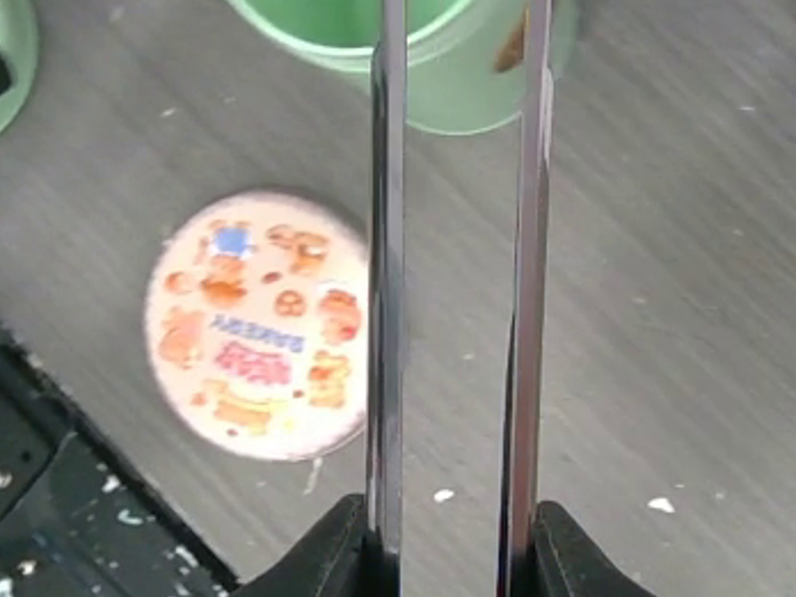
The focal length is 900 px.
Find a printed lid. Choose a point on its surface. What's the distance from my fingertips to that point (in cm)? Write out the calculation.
Where the fingertips would meet: at (450, 516), depth: about 14.9 cm
Printed lid: at (259, 284), depth: about 44.1 cm
Forward = object depth - fingertip depth = 44.1 - 14.9 = 29.2 cm
Right of the fingertips: about -9.8 cm
Down from the fingertips: about -7.8 cm
Total distance = sqrt(forward^2 + right^2 + down^2) = sqrt(29.2^2 + (-9.8)^2 + (-7.8)^2) = 31.8 cm
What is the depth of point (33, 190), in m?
0.476
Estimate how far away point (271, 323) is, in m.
0.443
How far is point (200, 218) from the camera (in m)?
0.445
